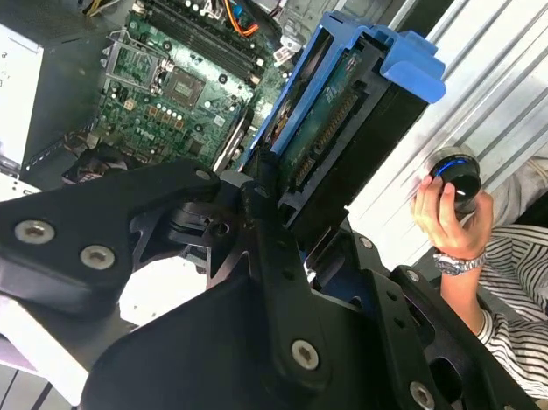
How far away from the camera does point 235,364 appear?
6.4 centimetres

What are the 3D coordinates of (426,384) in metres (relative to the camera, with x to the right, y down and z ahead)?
(0.031, 0.037, 0.070)

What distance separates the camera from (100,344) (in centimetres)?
6.3

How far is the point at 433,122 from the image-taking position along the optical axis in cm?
46.1

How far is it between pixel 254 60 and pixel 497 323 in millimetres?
662

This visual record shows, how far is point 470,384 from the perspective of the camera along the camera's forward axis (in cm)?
8.5

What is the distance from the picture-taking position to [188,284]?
2.159ft

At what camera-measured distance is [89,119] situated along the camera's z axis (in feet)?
1.519

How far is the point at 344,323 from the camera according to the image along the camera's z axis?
84mm

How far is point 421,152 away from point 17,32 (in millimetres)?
470

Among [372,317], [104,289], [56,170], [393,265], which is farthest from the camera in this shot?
[393,265]

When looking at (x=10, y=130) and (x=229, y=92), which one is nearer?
(x=10, y=130)

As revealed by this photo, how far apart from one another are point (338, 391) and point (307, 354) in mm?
10

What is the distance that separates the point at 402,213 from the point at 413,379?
1.650ft

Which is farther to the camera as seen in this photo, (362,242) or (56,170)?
(56,170)

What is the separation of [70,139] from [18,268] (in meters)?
0.414

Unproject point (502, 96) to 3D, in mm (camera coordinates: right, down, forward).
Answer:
(291, -138, 437)

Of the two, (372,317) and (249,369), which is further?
(372,317)

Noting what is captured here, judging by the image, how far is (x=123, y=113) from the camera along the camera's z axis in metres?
0.460

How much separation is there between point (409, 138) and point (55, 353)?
1.594 ft

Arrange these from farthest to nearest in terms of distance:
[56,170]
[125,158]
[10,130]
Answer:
[125,158] → [56,170] → [10,130]

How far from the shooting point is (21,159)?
0.345 meters

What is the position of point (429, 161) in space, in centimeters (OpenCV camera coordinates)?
(21.7, -6.1, 48.5)
